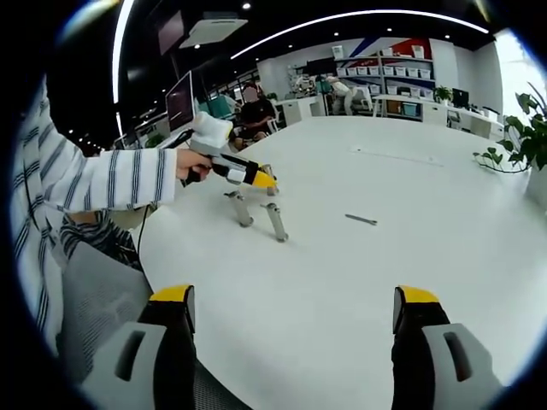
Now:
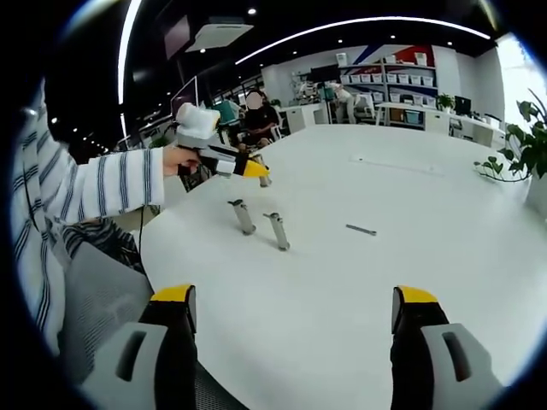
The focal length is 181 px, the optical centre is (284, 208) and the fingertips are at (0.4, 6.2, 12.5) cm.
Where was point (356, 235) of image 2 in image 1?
[356, 225]
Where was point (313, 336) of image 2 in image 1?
[313, 331]
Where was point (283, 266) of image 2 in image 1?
[282, 258]
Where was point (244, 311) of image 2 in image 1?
[243, 305]
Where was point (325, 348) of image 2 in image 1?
[325, 343]
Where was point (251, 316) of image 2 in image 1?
[250, 310]
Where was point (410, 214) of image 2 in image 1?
[410, 204]
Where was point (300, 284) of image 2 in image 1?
[299, 276]
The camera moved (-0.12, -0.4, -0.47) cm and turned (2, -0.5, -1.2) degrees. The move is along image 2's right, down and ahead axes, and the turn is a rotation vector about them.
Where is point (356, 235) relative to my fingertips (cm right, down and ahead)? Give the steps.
In image 1: (356, 225)
Lens distortion: small
With the camera's turn undone = (356, 225) rotated by (-2, 0.5, 1.2) degrees = (358, 233)
Parallax in x = 358 − 356 = 2 px, too small to triangulate
Estimated depth ≈ 26.6 cm
Right of the camera ≈ 11.2 cm
Down from the camera ≈ 4.1 cm
From the fingertips = (right, down, depth) − fingertips = (11.2, 4.1, 26.6) − (0.4, 6.2, 12.5) = (10.8, -2.1, 14.1) cm
Between the fingers? no
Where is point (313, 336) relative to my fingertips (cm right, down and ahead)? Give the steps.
In image 1: (313, 331)
Lens distortion: too large to triangulate
Estimated depth ≈ 15.7 cm
Right of the camera ≈ 3.0 cm
Down from the camera ≈ 13.7 cm
From the fingertips = (right, down, depth) − fingertips = (3.0, 13.7, 15.7) − (0.4, 6.2, 12.5) = (2.6, 7.5, 3.2) cm
Between the fingers? no
